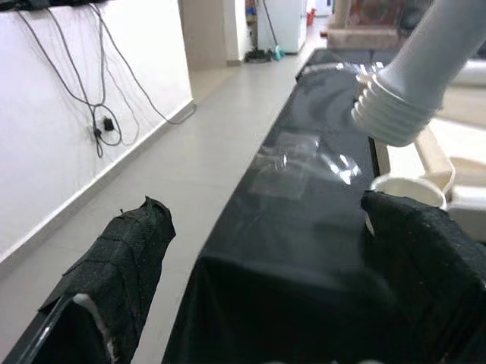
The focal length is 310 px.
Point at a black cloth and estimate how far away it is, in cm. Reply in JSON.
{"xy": [430, 265], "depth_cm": 7.0}
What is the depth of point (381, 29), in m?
1.087
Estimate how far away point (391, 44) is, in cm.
107.4
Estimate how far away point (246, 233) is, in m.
0.258
